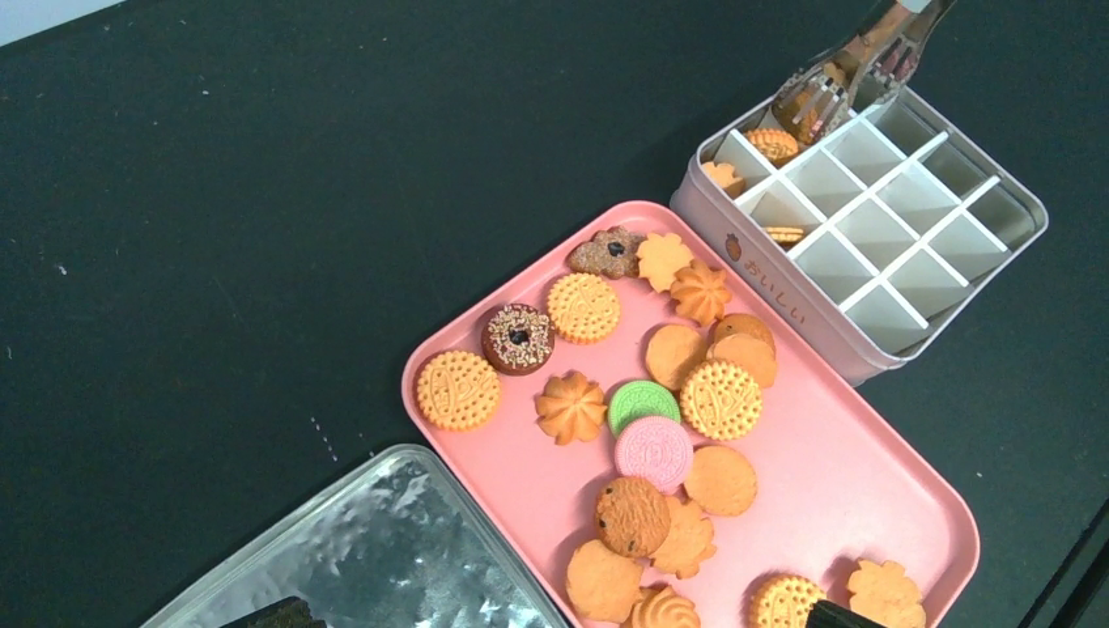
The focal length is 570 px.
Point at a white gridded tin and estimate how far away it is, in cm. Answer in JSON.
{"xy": [918, 219], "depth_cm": 38.2}
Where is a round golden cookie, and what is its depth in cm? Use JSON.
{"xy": [455, 382], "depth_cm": 33.0}
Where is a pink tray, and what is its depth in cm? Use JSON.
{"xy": [857, 503], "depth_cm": 33.9}
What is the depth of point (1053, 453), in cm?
36.8
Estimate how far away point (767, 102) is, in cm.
38.8
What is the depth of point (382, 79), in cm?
42.8
